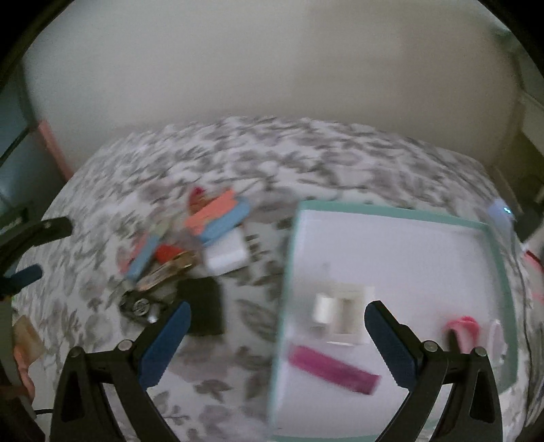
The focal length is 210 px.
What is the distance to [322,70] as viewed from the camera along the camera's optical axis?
0.345 metres

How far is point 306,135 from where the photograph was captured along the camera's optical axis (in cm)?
36.4

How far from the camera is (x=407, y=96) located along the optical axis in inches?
12.65

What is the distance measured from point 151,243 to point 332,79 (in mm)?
476

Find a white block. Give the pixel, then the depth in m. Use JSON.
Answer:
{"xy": [226, 255], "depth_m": 0.201}

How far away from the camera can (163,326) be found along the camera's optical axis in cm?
7.4

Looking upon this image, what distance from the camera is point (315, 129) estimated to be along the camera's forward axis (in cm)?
37.9

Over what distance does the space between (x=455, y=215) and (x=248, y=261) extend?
0.313m

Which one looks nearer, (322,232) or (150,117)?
(322,232)

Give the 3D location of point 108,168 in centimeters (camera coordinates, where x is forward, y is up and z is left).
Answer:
(41.6, 19.7, 46.0)

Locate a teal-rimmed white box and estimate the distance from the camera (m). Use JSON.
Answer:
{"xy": [391, 211], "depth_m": 0.214}

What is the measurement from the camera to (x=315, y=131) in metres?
0.373

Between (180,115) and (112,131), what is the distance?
1.304ft

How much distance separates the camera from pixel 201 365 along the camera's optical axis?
0.535ft

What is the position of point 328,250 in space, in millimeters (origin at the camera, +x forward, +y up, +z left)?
(220, -12, -57)

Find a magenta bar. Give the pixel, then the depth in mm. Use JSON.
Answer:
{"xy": [333, 369], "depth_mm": 145}

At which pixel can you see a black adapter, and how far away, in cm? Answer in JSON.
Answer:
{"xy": [204, 309], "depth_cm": 17.0}

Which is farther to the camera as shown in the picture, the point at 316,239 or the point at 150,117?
the point at 150,117

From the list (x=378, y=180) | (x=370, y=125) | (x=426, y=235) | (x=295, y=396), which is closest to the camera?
(x=295, y=396)

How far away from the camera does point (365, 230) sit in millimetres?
230

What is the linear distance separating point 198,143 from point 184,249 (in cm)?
27.2
